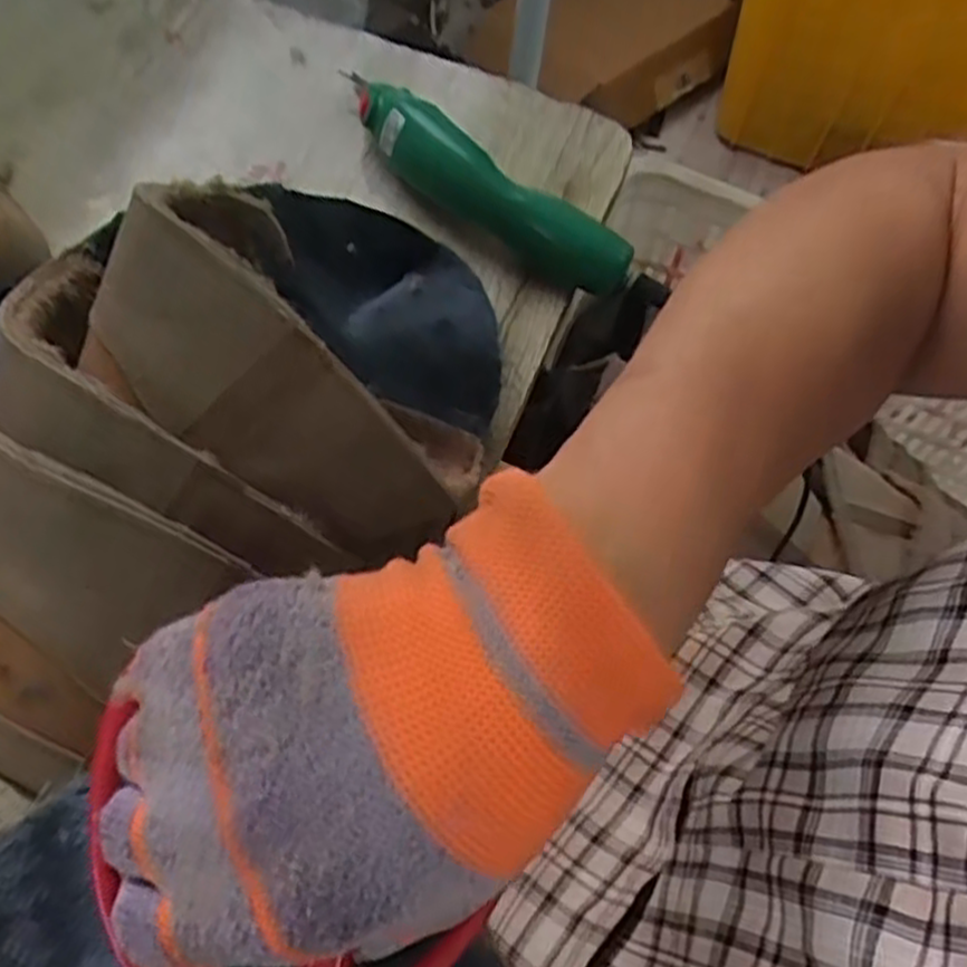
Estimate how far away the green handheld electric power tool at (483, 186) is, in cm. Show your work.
Edge pixels: (341, 72), (627, 275)
True size across the line of sight ≈ 21.5 cm
Size in pixels = sqrt((627 - 341)^2 + (275 - 72)^2) = 351 px
Focal length ≈ 860 px
Depth = focal length * true size / size in pixels = 860 * 21.5 / 351 = 52.7 cm
